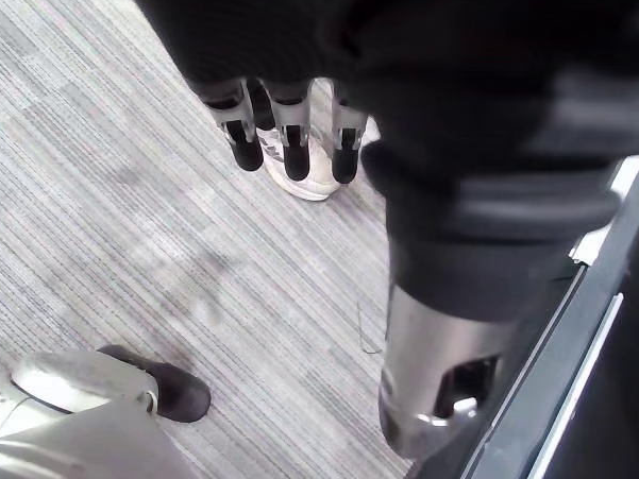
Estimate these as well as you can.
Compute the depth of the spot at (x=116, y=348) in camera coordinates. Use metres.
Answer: Roughly 0.515 m from the viewpoint.
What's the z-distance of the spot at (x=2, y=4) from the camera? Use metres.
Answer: Close to 0.608 m.
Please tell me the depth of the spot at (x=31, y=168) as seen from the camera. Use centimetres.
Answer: I'd say 55.3 cm.
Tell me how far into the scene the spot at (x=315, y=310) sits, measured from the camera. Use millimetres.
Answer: Roughly 600 mm from the viewpoint.
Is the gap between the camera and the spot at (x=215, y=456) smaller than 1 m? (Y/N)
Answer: Y
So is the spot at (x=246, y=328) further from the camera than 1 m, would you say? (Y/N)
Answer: N
